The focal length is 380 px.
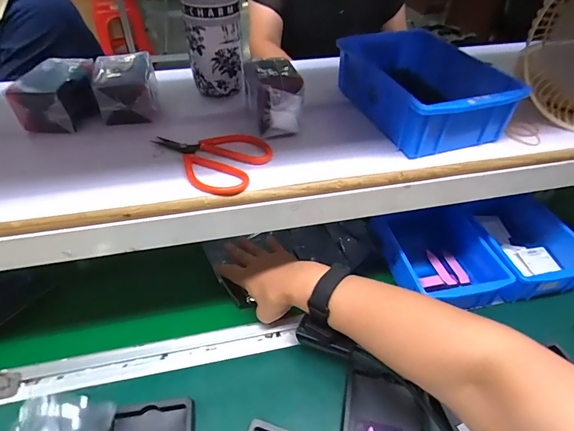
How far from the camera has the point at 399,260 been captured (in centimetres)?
54.0

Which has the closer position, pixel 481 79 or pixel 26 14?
pixel 481 79

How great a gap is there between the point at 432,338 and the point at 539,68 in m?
0.364

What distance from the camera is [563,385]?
10.51 inches

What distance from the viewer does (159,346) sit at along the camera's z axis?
0.495 meters

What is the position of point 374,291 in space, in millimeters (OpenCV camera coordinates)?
(88, 77, 386)

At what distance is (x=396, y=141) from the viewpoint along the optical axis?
41.5 cm

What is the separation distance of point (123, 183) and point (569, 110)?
1.744 feet

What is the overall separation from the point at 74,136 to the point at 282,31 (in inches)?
27.00

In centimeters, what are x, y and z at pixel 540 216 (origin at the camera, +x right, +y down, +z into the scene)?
(39.0, 0.1, 58.8)

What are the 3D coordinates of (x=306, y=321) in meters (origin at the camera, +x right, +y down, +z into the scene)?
(0.023, 0.124, 0.446)

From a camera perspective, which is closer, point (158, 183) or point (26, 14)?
point (158, 183)

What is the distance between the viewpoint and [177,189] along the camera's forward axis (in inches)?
14.28

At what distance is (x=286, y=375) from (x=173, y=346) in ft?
0.495

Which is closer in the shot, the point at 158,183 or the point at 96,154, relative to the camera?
the point at 158,183

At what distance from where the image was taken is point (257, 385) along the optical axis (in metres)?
0.466

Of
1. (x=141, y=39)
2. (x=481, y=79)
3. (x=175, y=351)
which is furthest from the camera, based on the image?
(x=141, y=39)

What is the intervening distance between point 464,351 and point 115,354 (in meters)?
0.406

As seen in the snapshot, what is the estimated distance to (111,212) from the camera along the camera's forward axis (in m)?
0.341

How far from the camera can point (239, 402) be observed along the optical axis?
1.490 ft

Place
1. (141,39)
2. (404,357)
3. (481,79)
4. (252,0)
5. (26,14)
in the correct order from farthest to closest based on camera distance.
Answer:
(141,39)
(252,0)
(26,14)
(481,79)
(404,357)

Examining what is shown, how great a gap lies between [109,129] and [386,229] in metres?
0.393

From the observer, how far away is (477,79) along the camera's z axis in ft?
1.451
